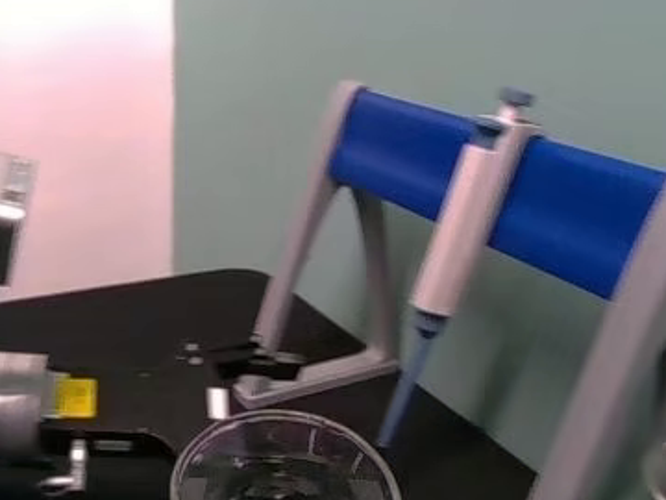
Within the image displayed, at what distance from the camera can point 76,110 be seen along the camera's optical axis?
1.006m

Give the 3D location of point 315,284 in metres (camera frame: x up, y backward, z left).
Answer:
(-0.039, -0.826, 0.021)

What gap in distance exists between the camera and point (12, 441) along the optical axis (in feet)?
1.149

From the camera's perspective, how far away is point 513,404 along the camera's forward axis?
23.89 inches

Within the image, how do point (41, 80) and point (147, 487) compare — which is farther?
point (41, 80)

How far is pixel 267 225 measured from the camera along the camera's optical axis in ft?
2.944

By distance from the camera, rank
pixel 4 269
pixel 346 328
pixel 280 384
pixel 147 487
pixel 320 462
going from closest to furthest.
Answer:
pixel 320 462 → pixel 4 269 → pixel 147 487 → pixel 280 384 → pixel 346 328

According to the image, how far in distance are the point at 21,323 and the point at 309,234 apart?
33.3cm

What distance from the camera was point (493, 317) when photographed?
24.21 inches

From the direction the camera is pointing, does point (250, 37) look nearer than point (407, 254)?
No

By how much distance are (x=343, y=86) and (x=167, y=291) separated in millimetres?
356

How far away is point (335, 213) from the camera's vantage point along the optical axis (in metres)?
0.783

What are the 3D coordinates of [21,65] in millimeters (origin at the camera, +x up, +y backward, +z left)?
(248, -944, 419)

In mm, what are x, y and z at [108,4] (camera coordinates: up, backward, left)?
(337, -980, 308)

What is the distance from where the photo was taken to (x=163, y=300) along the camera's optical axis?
79.6 centimetres

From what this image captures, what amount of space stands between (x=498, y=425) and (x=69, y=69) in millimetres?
733

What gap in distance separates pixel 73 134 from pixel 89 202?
108 mm

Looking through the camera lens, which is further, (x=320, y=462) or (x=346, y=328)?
(x=346, y=328)

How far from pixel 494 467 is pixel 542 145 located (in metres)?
0.278

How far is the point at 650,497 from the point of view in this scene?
15.41 inches

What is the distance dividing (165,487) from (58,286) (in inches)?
26.07

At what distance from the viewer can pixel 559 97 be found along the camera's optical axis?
1.750 feet

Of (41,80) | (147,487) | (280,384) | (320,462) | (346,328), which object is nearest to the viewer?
(320,462)
